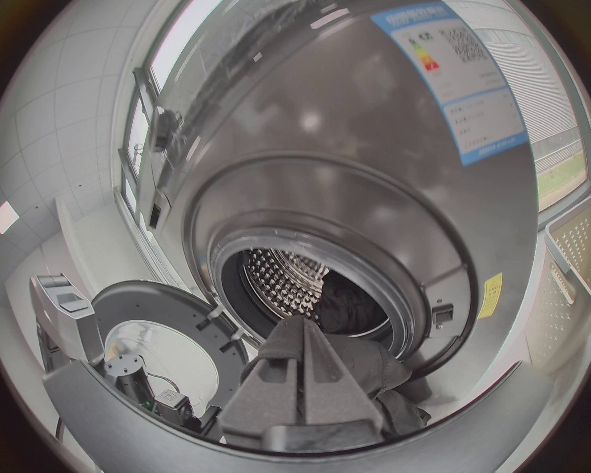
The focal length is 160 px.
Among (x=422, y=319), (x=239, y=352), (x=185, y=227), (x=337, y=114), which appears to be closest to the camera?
(x=337, y=114)

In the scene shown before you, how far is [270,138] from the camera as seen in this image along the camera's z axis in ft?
0.34

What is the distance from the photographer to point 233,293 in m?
0.29

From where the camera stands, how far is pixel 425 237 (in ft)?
0.31

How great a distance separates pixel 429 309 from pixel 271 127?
0.21m

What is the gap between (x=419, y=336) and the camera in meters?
0.14

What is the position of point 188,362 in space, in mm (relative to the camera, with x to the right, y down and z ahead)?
(-222, 263, 236)

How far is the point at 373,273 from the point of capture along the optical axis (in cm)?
12.8

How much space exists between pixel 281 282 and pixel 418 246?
36.4 cm

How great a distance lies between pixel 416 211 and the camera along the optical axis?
9.0cm

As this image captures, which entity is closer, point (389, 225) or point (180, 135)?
point (389, 225)

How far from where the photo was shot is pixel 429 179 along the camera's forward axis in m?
0.07

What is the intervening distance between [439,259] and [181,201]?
292mm

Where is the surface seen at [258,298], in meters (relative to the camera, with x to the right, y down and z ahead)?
(-0.090, 0.148, 0.358)

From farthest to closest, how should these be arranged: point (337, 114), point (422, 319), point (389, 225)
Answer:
point (422, 319)
point (389, 225)
point (337, 114)

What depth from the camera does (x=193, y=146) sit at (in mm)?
134

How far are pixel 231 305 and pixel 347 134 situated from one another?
12.79 inches

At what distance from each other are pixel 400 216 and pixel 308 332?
94 mm

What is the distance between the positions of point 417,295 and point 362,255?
0.07m

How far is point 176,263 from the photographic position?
1.048 feet

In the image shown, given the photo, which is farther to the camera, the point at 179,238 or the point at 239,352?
the point at 239,352

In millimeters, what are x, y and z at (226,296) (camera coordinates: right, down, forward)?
(-131, 113, 275)

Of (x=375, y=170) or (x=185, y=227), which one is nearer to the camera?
(x=375, y=170)
